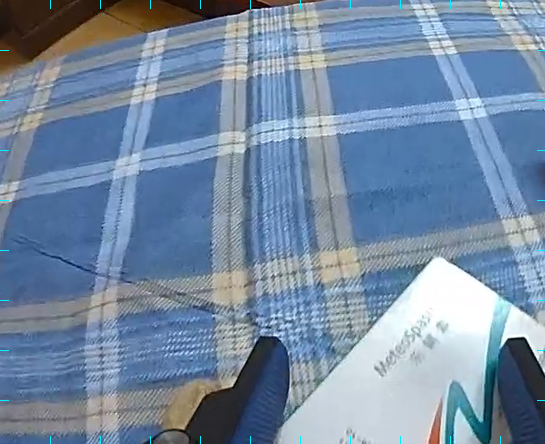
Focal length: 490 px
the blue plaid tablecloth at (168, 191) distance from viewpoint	0.195 m.
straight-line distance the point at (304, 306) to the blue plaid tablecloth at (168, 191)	0.076 m.
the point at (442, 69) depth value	0.218 m.
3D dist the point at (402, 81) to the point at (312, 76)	0.042 m.
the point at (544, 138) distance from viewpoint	0.185 m.
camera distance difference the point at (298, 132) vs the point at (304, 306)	0.047 m.
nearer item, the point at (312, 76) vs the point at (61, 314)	The point at (61, 314).
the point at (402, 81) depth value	0.216 m.
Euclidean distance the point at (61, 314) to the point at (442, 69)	0.200 m.
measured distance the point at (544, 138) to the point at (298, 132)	0.107 m.
